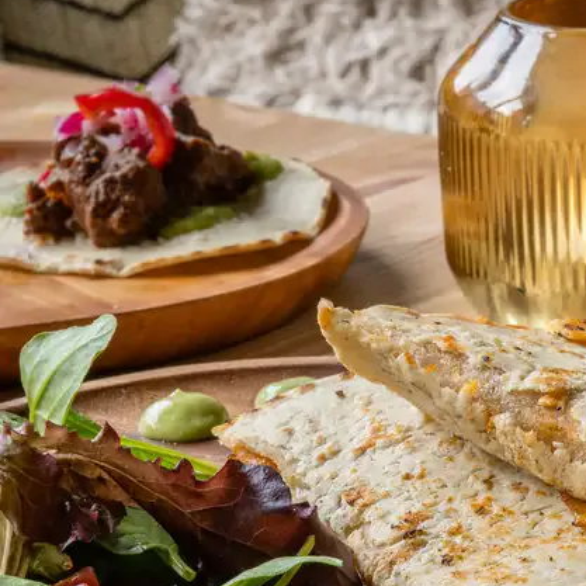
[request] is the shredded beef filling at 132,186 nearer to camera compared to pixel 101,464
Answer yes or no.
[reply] No
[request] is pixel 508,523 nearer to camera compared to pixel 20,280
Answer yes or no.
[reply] Yes
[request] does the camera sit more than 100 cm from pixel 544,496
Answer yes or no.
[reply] No
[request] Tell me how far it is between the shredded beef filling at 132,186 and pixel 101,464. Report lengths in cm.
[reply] Around 29.3 cm
